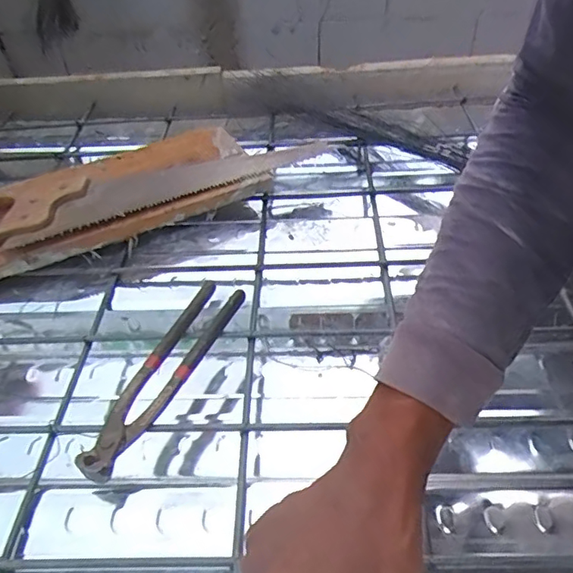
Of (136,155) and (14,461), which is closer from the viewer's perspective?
(14,461)

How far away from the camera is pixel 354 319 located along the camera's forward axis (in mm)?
566

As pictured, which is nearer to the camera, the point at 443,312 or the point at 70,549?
the point at 443,312

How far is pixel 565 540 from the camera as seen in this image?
15.01 inches

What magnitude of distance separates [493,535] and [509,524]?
0.052ft

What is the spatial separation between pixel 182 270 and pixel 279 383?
0.17 metres

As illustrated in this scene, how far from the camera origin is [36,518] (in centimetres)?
41.2

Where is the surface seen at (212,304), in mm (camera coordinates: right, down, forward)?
(-80, 19, 570)

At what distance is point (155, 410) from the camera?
17.67 inches

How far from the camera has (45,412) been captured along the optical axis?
0.54 metres

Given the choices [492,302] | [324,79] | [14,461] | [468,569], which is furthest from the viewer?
[324,79]

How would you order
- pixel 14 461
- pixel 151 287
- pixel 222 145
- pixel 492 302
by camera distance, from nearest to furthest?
pixel 492 302 → pixel 14 461 → pixel 151 287 → pixel 222 145

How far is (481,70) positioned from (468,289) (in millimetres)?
711

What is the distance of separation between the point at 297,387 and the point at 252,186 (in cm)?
25.5

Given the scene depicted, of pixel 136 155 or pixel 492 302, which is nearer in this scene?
pixel 492 302

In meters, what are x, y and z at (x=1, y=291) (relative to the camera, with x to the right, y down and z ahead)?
(-0.310, 0.005, 0.577)

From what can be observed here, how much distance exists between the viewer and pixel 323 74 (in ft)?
2.90

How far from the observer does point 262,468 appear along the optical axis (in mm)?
497

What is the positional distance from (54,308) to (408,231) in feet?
1.38

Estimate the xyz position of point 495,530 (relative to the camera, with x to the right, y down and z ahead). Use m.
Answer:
(0.154, 0.180, 0.390)

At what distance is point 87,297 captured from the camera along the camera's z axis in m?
0.60

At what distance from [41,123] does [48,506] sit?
66.8 cm

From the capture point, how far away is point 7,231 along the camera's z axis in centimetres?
57.4
